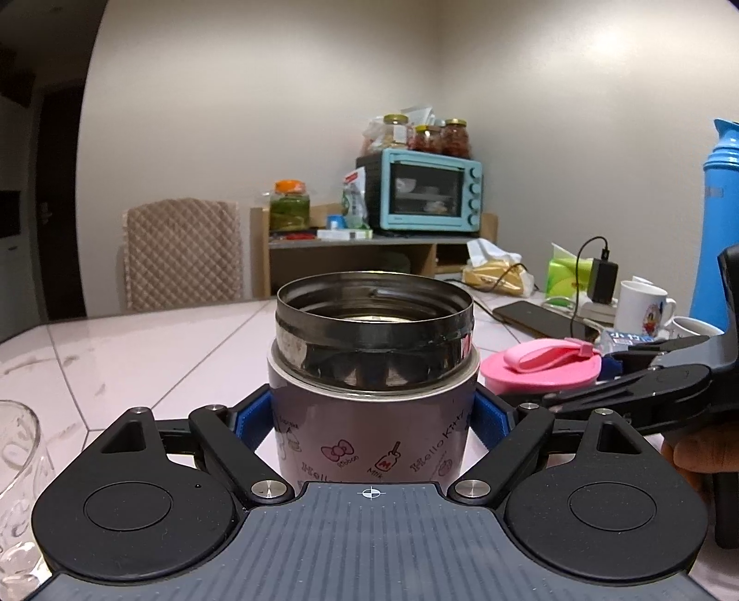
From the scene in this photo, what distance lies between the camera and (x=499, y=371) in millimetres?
206

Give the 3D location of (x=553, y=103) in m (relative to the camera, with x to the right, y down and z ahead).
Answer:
(0.613, -0.676, 0.891)

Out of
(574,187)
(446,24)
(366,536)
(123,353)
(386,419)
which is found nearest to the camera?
(366,536)

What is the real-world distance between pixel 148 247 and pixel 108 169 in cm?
39.1

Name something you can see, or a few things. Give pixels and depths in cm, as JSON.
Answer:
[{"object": "open pink bottle", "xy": [372, 384], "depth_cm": 9.3}]

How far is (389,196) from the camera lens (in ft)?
3.712

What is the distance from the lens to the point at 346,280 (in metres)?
0.134

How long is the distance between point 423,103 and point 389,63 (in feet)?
0.796

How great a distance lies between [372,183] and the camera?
118.2 centimetres

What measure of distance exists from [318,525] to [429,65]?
1.739 meters

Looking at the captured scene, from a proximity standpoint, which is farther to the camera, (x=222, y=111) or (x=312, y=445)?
(x=222, y=111)

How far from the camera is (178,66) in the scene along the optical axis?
3.029ft

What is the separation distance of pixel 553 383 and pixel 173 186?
4.241 feet

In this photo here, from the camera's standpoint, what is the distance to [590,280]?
473 millimetres

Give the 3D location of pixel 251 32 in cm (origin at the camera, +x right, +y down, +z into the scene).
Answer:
(-46.7, -108.4, 99.2)

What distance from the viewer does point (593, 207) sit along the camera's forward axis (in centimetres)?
85.2

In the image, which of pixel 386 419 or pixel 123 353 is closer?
pixel 386 419

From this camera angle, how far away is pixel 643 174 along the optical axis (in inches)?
26.76
